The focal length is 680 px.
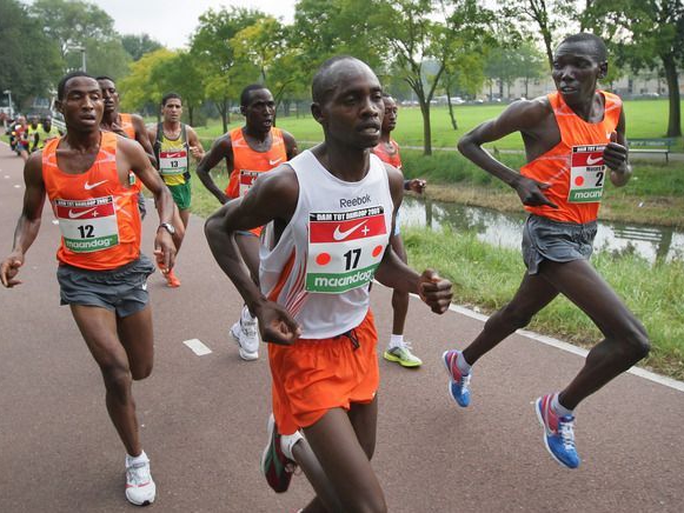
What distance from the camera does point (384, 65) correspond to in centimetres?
2634

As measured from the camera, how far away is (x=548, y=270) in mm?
3952

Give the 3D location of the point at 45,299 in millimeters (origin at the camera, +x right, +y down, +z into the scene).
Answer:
(-3468, 502, 7851)

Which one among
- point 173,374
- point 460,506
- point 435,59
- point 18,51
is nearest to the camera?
point 460,506

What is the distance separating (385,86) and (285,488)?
26.1 meters

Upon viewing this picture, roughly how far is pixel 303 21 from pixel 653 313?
2405cm

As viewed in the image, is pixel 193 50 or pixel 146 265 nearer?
pixel 146 265

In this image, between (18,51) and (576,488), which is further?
(18,51)

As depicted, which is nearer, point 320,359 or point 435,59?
point 320,359

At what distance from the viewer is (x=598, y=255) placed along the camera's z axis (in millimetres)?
9333

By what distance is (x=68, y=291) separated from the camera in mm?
3797

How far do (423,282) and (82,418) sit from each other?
3061mm

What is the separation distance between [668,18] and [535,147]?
27.3 m

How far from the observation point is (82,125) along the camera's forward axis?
12.5ft

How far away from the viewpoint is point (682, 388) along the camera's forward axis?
473 cm

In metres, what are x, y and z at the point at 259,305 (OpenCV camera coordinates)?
(-0.32, 0.19, 2.61)

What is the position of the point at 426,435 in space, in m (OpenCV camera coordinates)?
(0.52, 1.11, 4.20)

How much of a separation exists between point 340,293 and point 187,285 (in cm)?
583

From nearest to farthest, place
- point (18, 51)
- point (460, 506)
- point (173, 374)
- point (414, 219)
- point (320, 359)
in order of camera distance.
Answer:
1. point (320, 359)
2. point (460, 506)
3. point (173, 374)
4. point (414, 219)
5. point (18, 51)

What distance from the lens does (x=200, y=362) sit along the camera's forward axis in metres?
5.63

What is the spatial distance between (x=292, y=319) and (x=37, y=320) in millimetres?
5399

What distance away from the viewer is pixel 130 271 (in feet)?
13.1

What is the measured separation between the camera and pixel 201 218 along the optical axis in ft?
43.2
